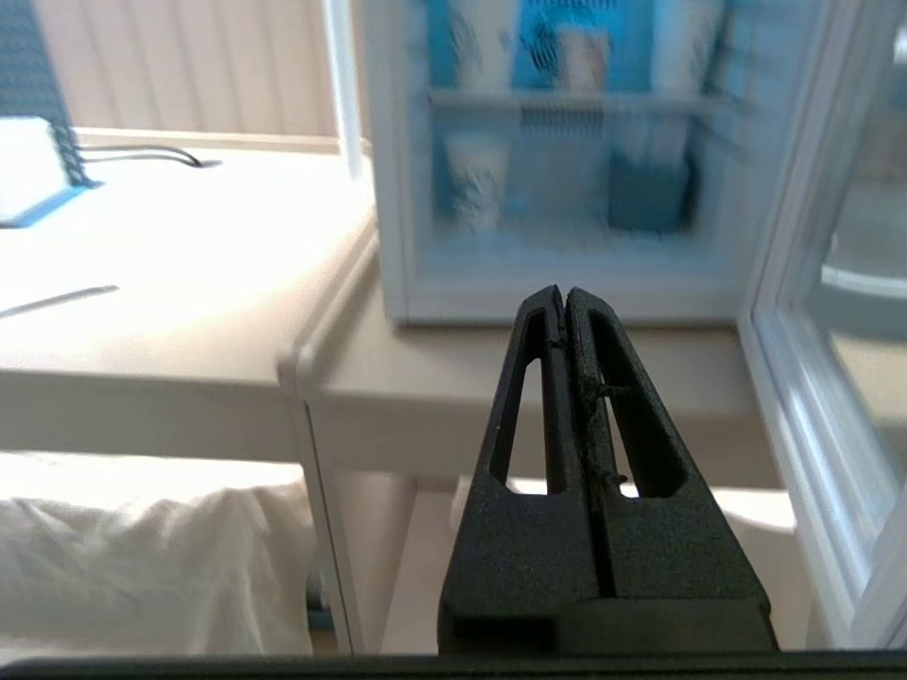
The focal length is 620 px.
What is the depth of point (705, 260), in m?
0.631
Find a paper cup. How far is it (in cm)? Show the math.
Pixel: (479, 152)
Edge pixels: (477, 133), (477, 232)
Size in pixels = 232 - 133 = 99 px
True size: about 10.3 cm
Depth = focal length * true size / size in pixels = 620 * 10.3 / 99 = 64.5 cm
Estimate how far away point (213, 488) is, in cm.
78.8
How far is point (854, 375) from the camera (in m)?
0.423
